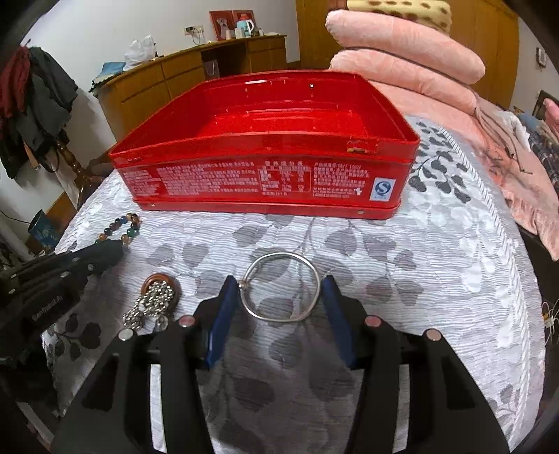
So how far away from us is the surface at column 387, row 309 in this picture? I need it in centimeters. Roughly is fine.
That's 11 centimeters.
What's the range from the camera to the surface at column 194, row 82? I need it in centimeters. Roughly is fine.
That's 130 centimeters.
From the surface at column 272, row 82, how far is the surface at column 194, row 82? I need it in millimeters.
Looks like 1548 millimeters.
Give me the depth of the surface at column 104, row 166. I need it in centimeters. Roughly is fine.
Roughly 110 centimeters from the viewpoint.
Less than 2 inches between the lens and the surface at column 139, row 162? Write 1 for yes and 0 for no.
0
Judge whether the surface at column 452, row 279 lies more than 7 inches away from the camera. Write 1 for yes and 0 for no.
0
